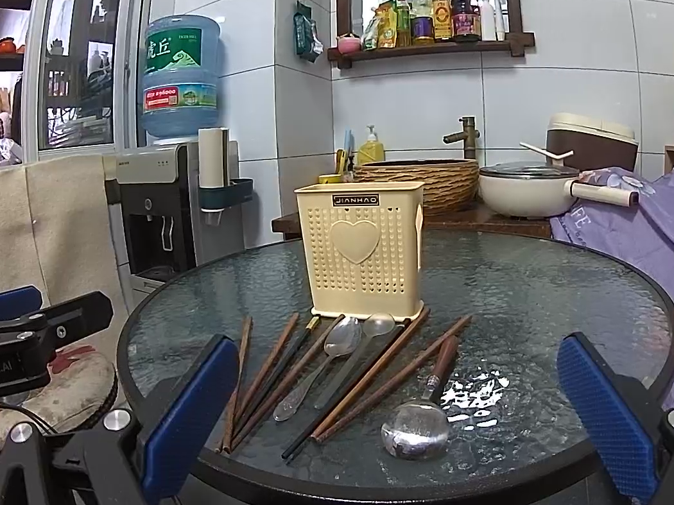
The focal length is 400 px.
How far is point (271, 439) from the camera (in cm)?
25.2
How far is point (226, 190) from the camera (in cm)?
104.7
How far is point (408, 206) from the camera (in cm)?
42.2
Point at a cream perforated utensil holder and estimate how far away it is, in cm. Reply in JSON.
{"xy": [362, 231], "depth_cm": 43.8}
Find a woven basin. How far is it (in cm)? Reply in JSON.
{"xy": [451, 181], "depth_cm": 107.8}
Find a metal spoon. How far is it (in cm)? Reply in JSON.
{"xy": [344, 335], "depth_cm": 39.0}
